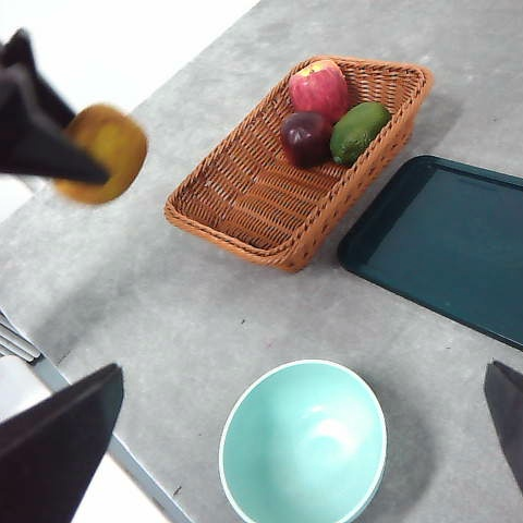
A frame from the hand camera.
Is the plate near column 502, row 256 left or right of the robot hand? The answer is right.
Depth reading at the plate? Estimated at 42.9 centimeters.
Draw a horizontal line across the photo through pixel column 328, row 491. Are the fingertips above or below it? The fingertips appear above pixel column 328, row 491 in the photo.
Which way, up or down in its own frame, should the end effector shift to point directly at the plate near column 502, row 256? You'd move down.
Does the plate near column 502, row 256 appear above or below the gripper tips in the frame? In the frame, the plate near column 502, row 256 is above the gripper tips.
